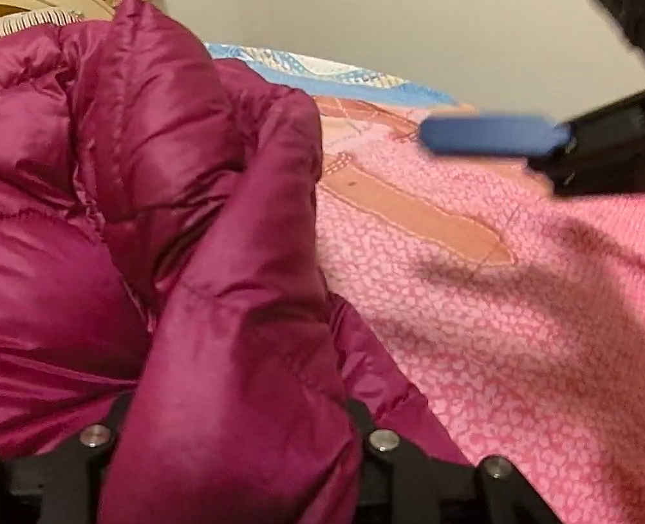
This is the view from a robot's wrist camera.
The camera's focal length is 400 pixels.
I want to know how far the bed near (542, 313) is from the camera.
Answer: Estimated at 17.2 centimetres.
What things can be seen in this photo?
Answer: A puffy jacket, patterned fabric, gripper parts, a wall
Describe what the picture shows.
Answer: A close-up view of a shiny magenta puffy garment bunched up between black gripper parts, with pink patterned bedding and a plain wall behind it.
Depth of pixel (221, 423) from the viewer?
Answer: 6.3 centimetres.
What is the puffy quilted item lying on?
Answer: The puffy quilted item is lying on a pink patterned fabric.
